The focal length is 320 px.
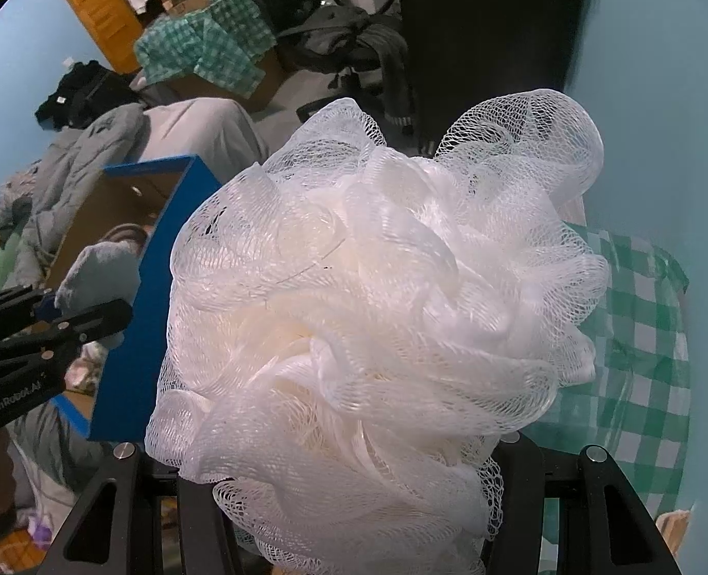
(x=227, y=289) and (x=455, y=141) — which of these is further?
(x=455, y=141)

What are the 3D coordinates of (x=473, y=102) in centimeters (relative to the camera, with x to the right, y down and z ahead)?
(38.1, -59.7, 84.4)

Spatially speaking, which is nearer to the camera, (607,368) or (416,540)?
(416,540)

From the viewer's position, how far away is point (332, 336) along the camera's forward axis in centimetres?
6.4

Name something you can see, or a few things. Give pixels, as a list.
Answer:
- large white mesh bath puff (375,312)

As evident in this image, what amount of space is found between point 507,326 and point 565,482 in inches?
1.86

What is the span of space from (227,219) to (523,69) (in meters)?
0.99

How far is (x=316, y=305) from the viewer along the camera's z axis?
66 mm

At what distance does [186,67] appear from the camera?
4.011 ft

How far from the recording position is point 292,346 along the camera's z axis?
68 mm

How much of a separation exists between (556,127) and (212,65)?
1.65 meters

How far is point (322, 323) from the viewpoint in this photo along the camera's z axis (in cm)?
6.5

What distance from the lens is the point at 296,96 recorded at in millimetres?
1603

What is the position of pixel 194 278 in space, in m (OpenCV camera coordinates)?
(-0.041, -0.002, 0.074)

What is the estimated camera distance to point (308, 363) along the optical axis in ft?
0.21

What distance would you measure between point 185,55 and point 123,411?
173.7 cm

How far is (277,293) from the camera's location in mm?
69

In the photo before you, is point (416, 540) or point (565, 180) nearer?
point (416, 540)
